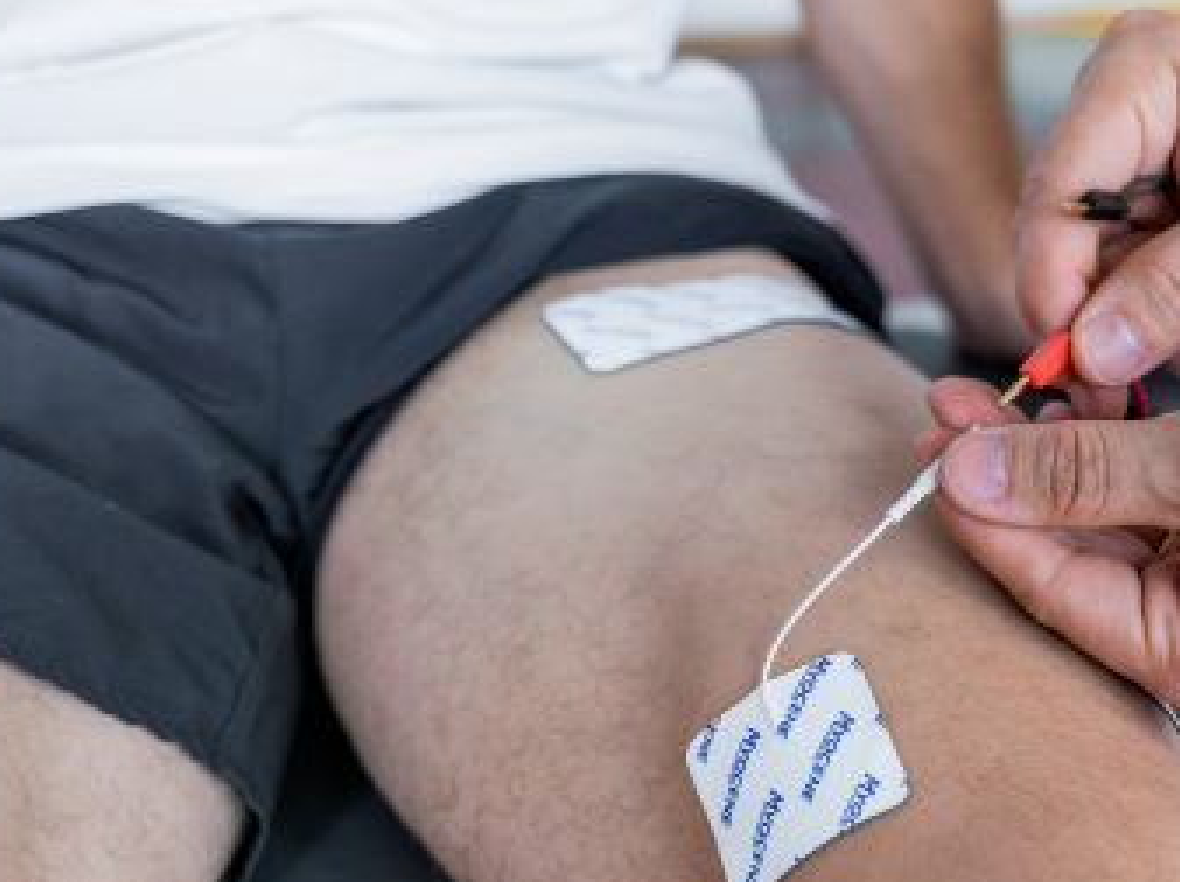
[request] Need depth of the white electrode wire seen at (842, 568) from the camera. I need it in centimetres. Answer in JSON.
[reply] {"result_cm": 80.1}
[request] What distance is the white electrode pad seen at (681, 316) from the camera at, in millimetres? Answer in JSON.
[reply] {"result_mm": 942}
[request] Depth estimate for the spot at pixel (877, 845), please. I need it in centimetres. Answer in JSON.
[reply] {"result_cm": 74.5}
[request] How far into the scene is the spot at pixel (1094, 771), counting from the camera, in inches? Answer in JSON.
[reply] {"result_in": 29.7}
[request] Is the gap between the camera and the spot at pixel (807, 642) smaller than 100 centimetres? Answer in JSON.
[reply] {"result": true}
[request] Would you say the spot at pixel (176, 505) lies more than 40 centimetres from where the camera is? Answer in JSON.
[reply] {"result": true}
